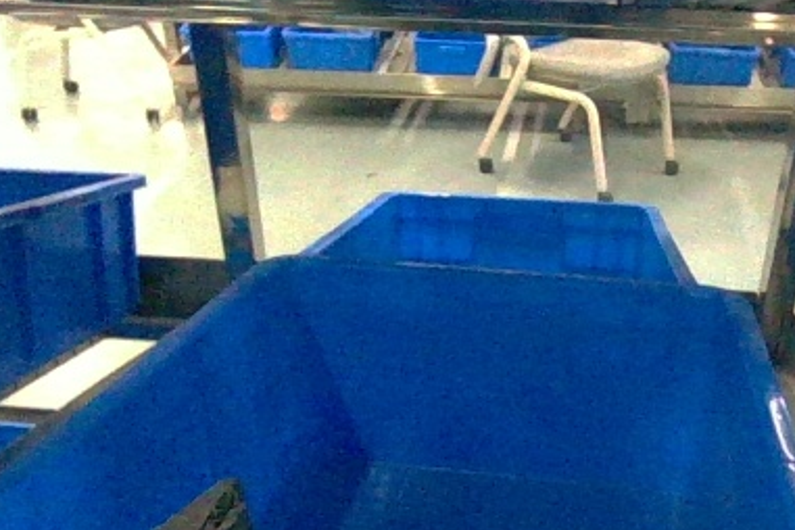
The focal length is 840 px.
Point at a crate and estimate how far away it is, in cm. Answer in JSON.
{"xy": [480, 232], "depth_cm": 103.9}
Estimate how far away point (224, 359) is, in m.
0.506
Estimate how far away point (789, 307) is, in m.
0.944
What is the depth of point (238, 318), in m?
0.525
